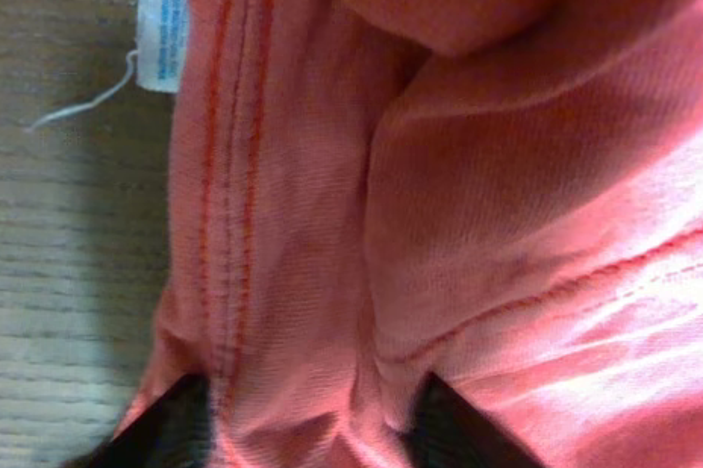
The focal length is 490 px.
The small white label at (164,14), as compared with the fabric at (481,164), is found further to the left in the image.
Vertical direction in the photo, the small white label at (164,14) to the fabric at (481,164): down.
